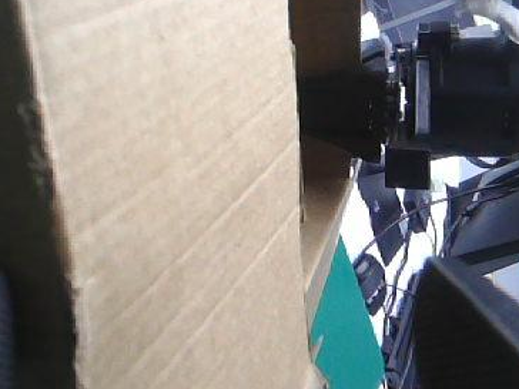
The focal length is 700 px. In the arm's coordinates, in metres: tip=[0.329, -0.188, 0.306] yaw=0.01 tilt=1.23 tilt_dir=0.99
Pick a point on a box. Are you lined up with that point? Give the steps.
Box: pixel (26, 59)
Where the gripper would land, going straight down: (127, 331)
Offset right in the image ≈ -0.044 m
Offset up in the image ≈ 0.028 m
Image right, in the arm's axes = (cos(yaw), sin(yaw)) = (cos(0.01), sin(0.01)) = (1.000, 0.010)
Image up, in the arm's axes = (-sin(yaw), cos(yaw)) = (-0.010, 1.000)
Move = offset right × image right + offset up × image up = -0.044 × (1.000, 0.010) + 0.028 × (-0.010, 1.000) = (-0.044, 0.028) m
Goal = tip + move = (0.329, -0.188) + (-0.044, 0.028) = (0.285, -0.160) m
Length of the move = √((-0.044)² + 0.028²) = 0.052 m
Lined up (within 0.02 m)? 0.052 ≥ 0.02, so no
